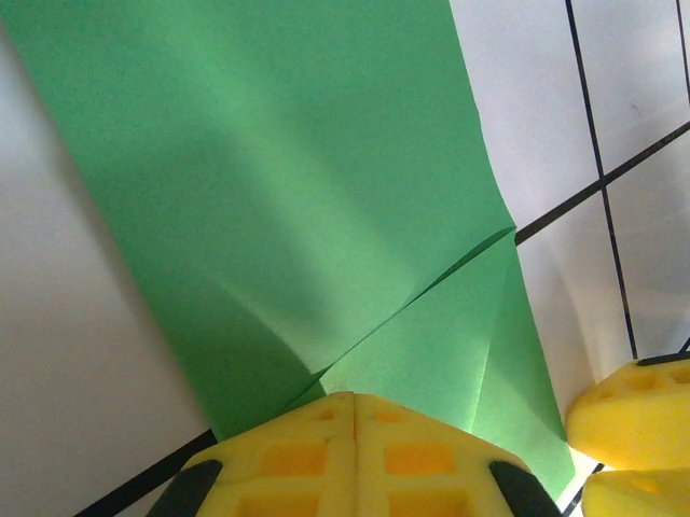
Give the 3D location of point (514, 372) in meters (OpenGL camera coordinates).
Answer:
(0.053, -0.034, -0.131)

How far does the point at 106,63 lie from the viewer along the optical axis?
0.224 ft

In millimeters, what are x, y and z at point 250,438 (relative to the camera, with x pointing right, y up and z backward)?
(-15, -30, -71)

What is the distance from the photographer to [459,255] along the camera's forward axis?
116mm

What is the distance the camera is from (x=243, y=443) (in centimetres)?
7.0

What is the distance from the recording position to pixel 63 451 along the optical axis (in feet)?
0.217

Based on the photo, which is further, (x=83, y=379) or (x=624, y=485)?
(x=624, y=485)

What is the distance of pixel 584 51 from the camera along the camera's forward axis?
0.152 meters

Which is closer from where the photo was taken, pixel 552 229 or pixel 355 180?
pixel 355 180

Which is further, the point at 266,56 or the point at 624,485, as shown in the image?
the point at 624,485

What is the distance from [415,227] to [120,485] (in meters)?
0.081

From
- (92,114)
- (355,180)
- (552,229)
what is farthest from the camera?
(552,229)

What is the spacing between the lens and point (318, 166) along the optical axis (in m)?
0.091

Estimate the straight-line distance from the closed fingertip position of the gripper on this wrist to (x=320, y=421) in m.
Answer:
0.018

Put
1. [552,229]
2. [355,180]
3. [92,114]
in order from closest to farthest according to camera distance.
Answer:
[92,114], [355,180], [552,229]

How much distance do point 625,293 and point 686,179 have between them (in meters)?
0.083

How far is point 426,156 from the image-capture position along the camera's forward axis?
0.109m

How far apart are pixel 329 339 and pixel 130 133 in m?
0.055

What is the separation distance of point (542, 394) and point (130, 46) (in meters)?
0.147

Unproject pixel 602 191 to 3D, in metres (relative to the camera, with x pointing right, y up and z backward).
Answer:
(0.098, 0.027, -0.160)

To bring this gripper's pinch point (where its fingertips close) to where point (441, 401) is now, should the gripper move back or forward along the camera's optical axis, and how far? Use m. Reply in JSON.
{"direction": "forward", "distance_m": 0.019}

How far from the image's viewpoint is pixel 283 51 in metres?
0.086

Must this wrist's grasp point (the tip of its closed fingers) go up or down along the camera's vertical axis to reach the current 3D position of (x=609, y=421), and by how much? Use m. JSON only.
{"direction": "down", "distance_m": 0.020}

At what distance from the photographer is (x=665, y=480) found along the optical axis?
0.106m

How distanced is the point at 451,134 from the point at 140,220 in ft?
0.264

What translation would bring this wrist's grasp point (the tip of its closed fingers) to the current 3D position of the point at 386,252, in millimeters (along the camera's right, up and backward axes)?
(9, 36, -8)

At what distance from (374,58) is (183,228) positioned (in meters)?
0.060
